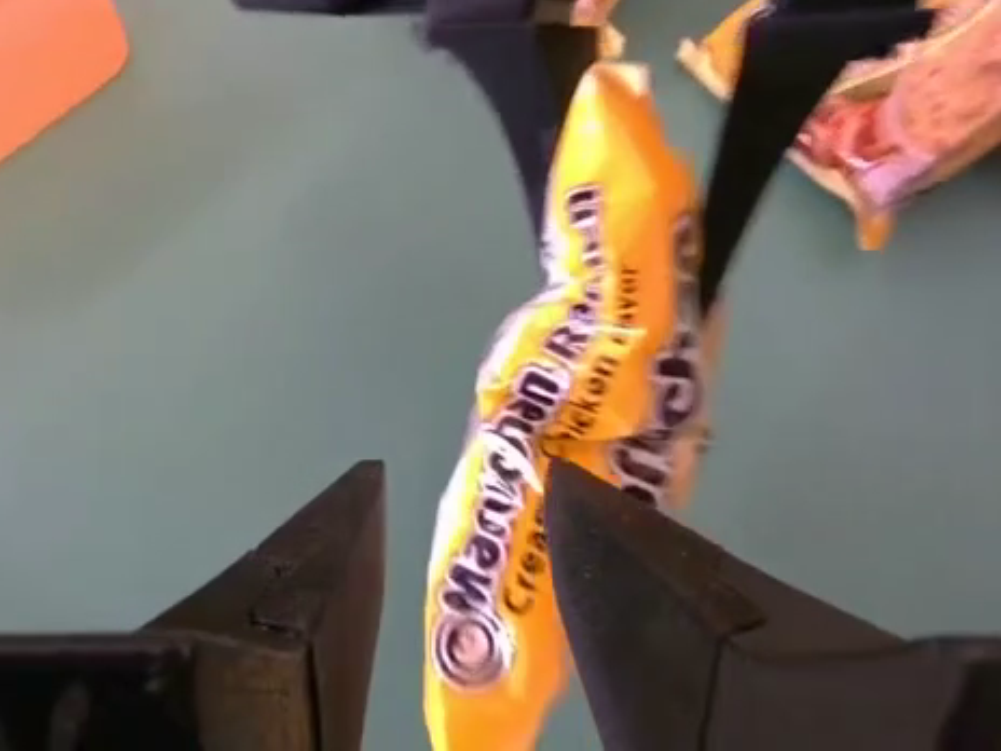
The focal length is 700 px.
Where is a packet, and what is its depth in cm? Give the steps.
Position in the image: (596, 363)
Edge pixels: (478, 391), (695, 455)
Apparent size = √((695 − 478)² + (455 − 391)²) = 226 px
Real size ≈ 4.3 cm
Depth = focal length × real size / apparent size = 700 × 4.3 / 226 = 13.3 cm
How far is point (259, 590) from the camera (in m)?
0.07
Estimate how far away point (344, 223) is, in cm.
30.2
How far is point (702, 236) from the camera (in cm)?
14.4
